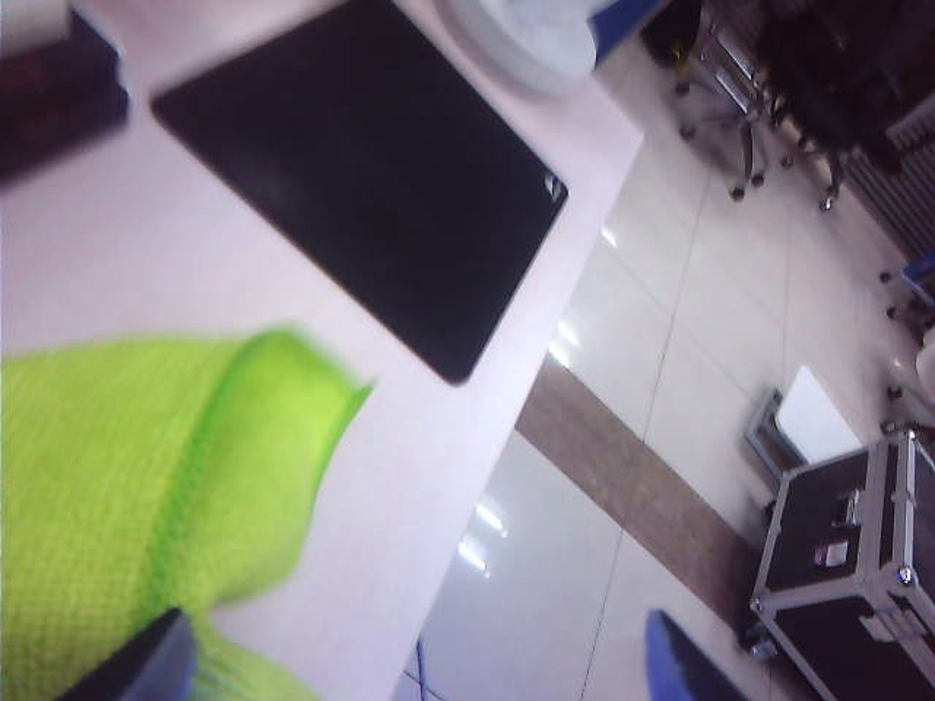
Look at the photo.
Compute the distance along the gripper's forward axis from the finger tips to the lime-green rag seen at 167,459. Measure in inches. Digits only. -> 6.9
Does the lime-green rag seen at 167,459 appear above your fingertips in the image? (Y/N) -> Y
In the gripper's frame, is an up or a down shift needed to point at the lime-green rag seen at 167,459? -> down
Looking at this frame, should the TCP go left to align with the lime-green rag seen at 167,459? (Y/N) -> Y
